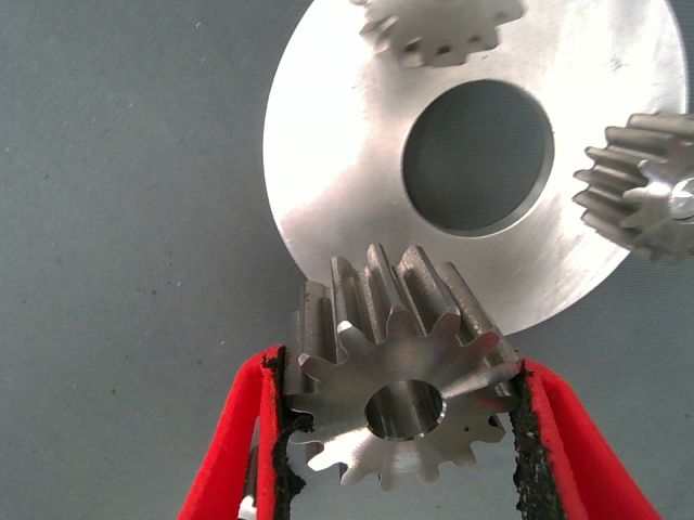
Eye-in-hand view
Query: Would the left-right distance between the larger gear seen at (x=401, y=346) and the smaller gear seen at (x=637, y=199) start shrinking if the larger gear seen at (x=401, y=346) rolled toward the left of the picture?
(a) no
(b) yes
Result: a
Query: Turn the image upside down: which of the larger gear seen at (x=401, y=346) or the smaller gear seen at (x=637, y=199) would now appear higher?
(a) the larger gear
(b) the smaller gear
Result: a
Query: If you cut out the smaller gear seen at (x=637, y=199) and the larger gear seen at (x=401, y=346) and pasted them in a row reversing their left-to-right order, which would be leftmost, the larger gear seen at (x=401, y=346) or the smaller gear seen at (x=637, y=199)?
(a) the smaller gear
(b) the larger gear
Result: a
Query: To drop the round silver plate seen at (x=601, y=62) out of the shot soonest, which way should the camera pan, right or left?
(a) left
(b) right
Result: a
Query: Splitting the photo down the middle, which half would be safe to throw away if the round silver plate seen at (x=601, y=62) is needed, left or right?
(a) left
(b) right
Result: a
